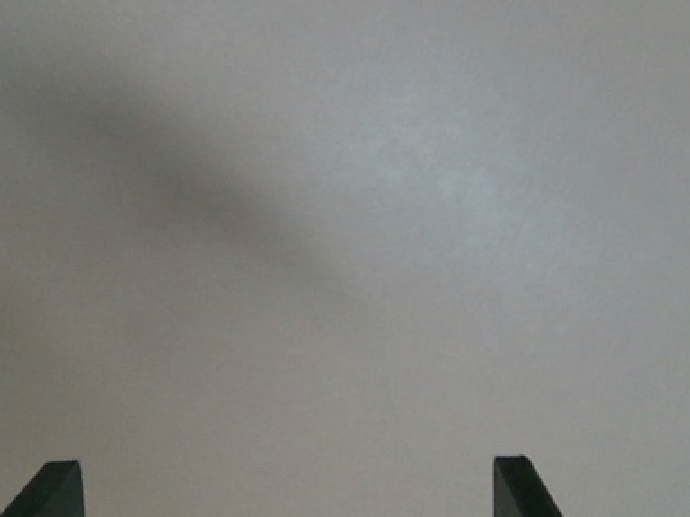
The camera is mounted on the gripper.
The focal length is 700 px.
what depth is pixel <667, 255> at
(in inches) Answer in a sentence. Looking through the camera, pixel <667, 255> is about 18.3in away.
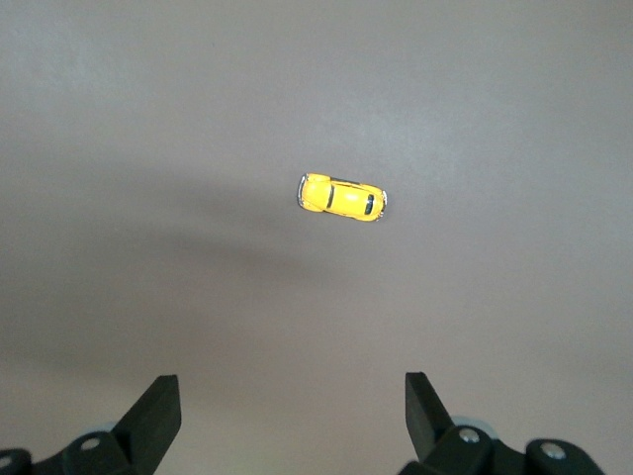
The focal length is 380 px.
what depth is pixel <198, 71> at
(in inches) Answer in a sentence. Looking through the camera, pixel <198, 71> is about 18.6in away.
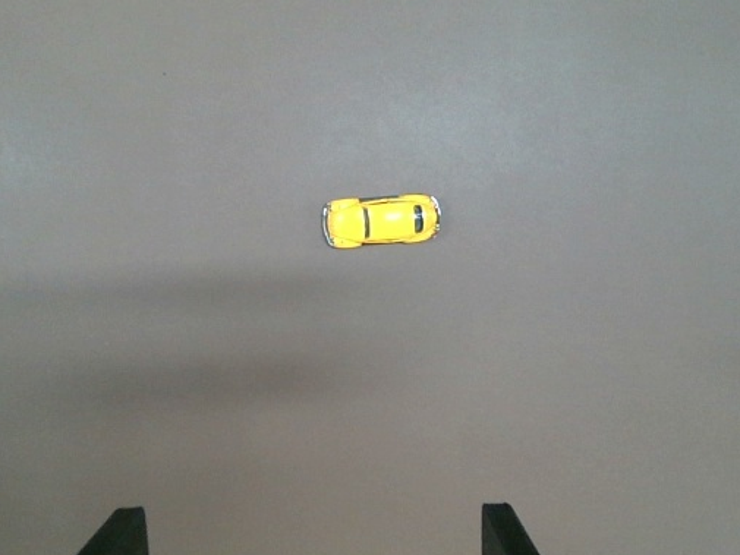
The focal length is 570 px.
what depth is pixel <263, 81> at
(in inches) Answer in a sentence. Looking through the camera, pixel <263, 81> is about 21.3in away.
